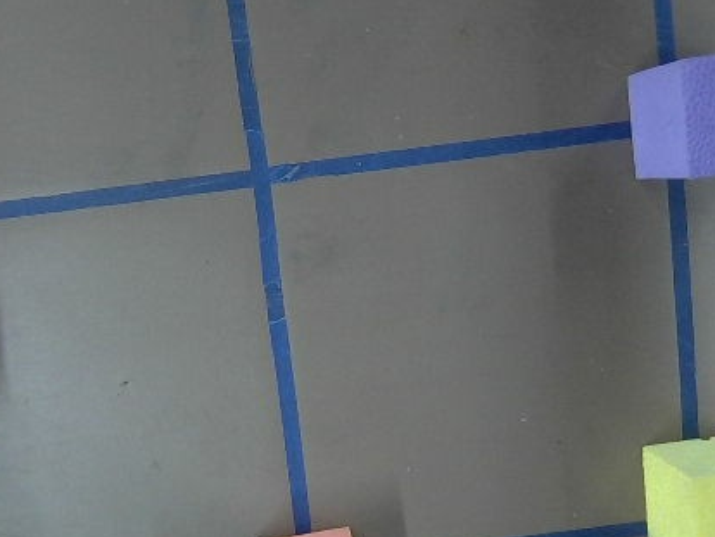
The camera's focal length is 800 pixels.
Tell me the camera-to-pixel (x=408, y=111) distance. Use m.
Around 0.459 m.

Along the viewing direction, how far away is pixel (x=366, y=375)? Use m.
0.472 m or so.

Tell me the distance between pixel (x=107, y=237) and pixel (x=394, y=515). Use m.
Just about 0.236 m.

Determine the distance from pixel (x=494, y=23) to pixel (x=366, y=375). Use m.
My estimate is 0.212 m.

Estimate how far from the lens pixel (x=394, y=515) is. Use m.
Its depth is about 0.482 m.

